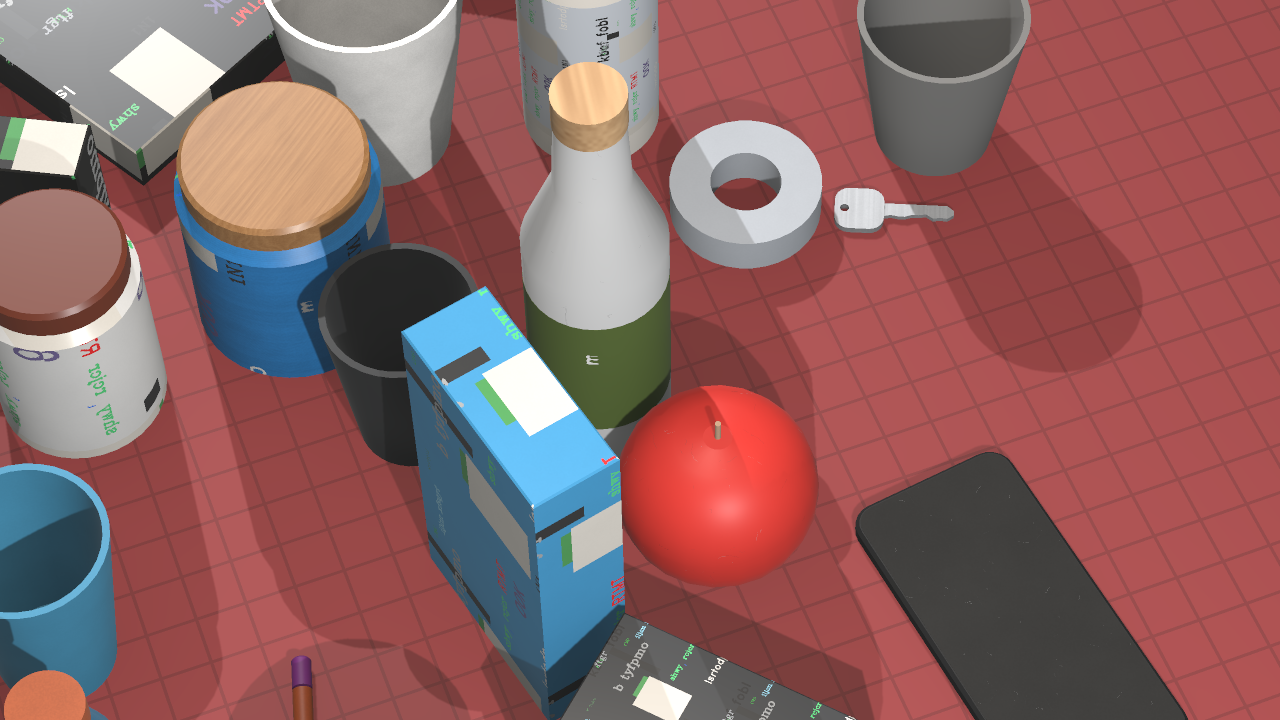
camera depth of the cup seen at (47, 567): 1.38 m
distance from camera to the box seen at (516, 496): 1.24 m
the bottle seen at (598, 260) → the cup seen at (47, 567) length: 0.27 m
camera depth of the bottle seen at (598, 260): 1.31 m
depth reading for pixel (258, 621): 1.40 m
